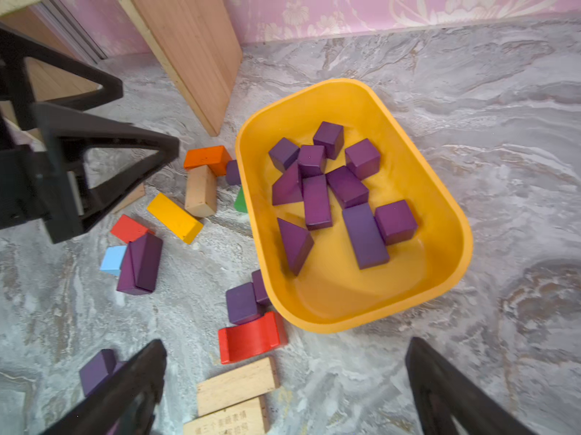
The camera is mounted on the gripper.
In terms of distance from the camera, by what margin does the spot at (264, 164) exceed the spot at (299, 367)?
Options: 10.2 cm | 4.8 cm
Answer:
10.2 cm
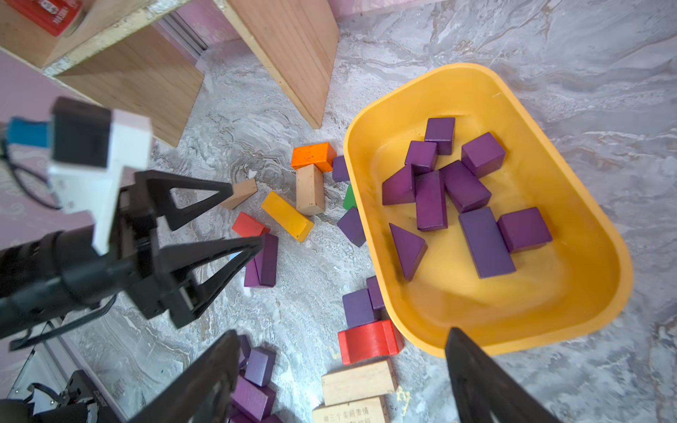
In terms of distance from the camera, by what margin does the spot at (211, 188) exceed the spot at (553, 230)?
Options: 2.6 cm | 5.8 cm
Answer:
5.8 cm
